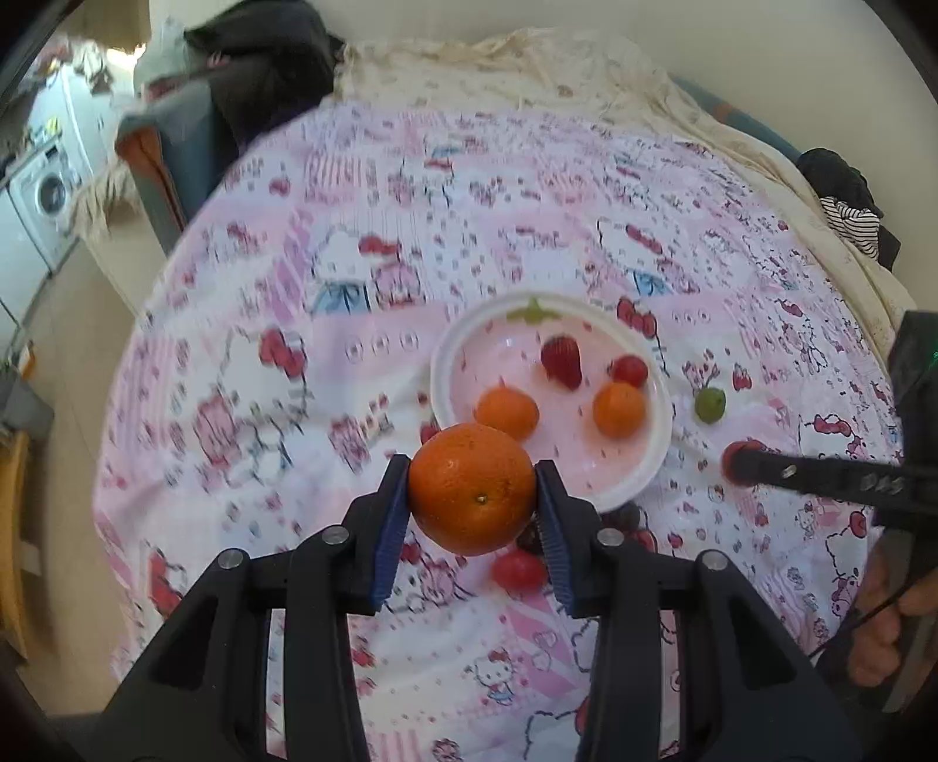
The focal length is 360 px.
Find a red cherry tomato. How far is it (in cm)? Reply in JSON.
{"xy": [631, 368], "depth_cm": 27.9}
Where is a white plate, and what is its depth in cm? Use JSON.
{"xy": [645, 469], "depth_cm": 24.2}
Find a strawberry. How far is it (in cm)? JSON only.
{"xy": [562, 361], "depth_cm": 28.6}
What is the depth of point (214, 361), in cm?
23.5
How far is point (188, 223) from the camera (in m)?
0.32
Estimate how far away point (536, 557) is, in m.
0.21
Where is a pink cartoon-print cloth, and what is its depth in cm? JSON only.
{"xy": [292, 381], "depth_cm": 24.6}
